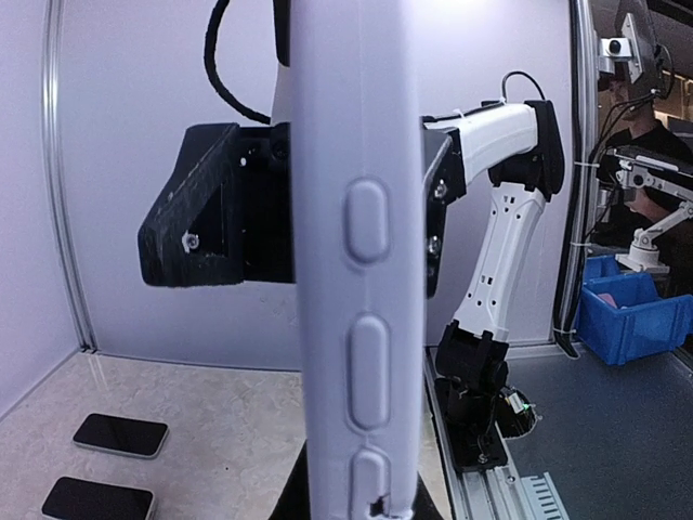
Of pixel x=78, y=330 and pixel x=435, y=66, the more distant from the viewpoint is pixel x=78, y=330.
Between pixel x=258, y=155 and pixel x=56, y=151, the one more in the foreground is pixel x=258, y=155.
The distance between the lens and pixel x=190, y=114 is 60 centimetres.
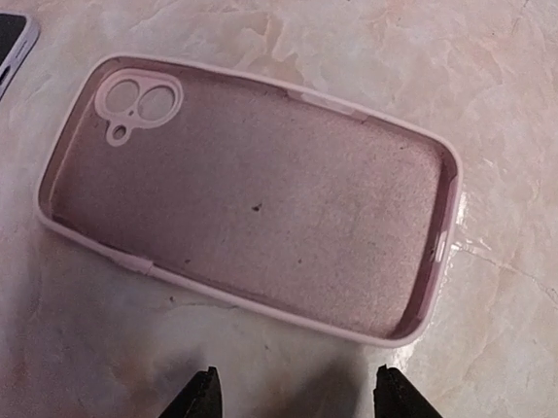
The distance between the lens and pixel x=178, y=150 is 12 centimetres.
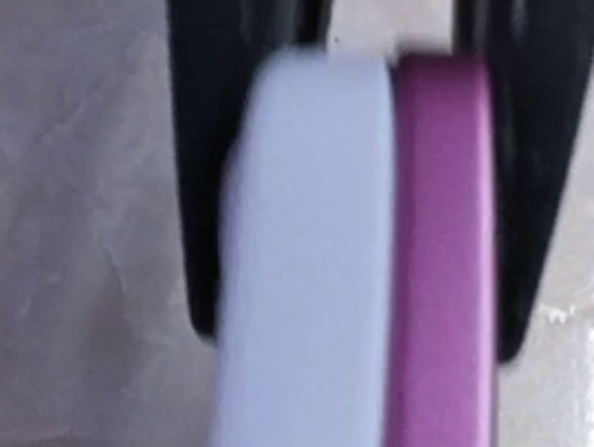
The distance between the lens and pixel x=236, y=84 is 6 centimetres.
